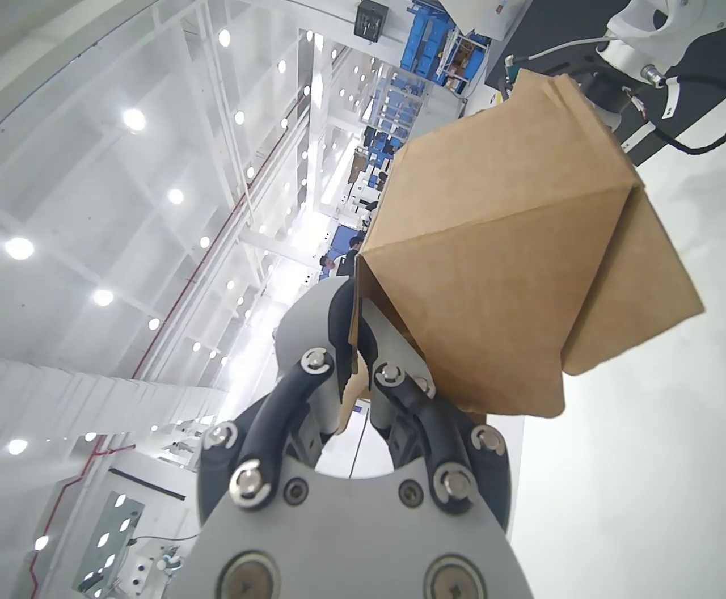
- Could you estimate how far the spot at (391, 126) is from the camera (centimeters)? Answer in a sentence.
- The depth of the spot at (391, 126) is 568.1 cm.
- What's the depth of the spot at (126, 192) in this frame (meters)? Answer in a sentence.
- Seen from the camera, the spot at (126, 192) lies at a depth of 4.122 m.
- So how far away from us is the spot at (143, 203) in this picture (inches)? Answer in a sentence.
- Seen from the camera, the spot at (143, 203) lies at a depth of 174.0 in.
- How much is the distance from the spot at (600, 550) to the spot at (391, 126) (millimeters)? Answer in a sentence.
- The distance of the spot at (600, 550) from the spot at (391, 126) is about 6778 mm.
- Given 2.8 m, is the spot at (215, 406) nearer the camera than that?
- no
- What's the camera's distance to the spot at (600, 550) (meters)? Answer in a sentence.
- Along the camera's viewing axis, the spot at (600, 550) is 0.308 m out.
